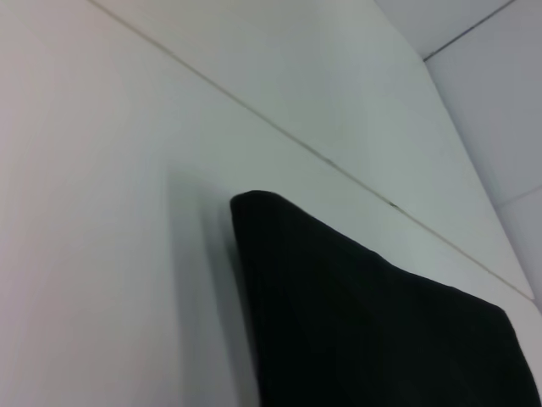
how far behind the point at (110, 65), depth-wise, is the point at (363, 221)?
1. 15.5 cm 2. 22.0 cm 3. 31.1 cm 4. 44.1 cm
1. 15.5 cm
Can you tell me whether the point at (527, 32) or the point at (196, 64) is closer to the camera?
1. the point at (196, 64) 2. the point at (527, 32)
1. the point at (196, 64)
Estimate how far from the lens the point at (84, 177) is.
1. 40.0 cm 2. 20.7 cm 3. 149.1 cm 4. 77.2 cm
2. 20.7 cm
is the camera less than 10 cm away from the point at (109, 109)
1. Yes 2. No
2. No
